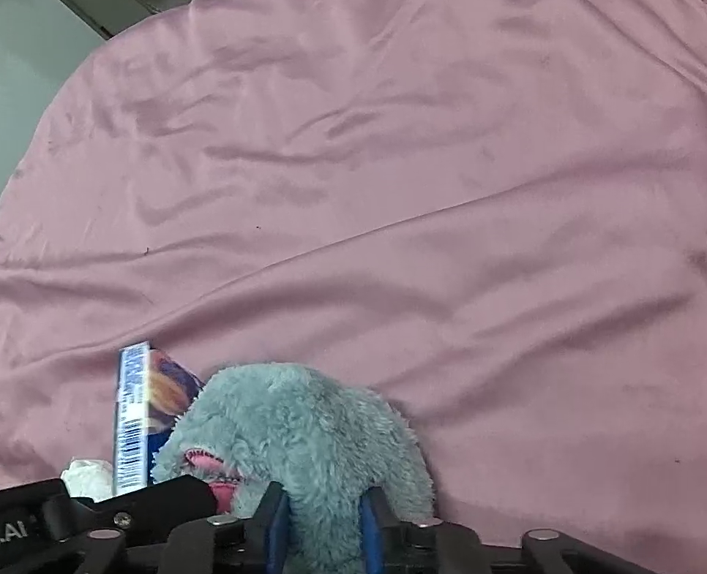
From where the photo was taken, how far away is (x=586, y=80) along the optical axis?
8.92 inches

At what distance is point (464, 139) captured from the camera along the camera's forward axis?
9.75 inches

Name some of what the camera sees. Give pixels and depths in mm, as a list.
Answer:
- grey plush toy (303, 439): 134 mm

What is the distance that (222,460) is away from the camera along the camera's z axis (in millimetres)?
143

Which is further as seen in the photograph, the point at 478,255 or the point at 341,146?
the point at 341,146

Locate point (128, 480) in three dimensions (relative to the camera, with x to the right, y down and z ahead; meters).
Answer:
(-0.084, 0.071, 0.182)

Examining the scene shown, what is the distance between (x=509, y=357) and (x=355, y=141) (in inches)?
5.76

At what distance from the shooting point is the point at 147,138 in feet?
1.28

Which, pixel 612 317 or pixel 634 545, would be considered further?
pixel 612 317

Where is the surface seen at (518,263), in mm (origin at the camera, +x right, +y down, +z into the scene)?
(64, -10, 207)

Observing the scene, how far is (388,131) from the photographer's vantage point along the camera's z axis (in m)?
0.27

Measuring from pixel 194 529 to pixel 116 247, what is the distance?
307 millimetres

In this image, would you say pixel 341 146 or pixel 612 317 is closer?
pixel 612 317

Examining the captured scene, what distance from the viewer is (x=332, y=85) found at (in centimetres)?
31.2

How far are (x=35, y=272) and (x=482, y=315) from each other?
1.197 ft

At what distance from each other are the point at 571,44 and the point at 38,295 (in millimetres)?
403

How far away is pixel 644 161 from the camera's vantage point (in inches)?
7.83

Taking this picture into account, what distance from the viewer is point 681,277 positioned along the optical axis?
17.7 cm
